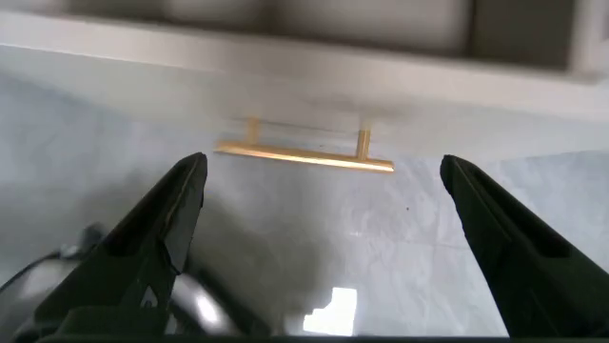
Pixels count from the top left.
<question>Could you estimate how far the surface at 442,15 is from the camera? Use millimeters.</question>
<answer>338 mm</answer>
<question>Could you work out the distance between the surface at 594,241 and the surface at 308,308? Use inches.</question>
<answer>24.6 in</answer>
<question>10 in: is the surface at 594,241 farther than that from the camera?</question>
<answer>yes</answer>
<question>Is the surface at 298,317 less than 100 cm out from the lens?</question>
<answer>yes</answer>
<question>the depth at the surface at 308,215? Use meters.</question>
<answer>0.669 m</answer>
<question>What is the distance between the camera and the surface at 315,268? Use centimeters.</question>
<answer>66.6 cm</answer>
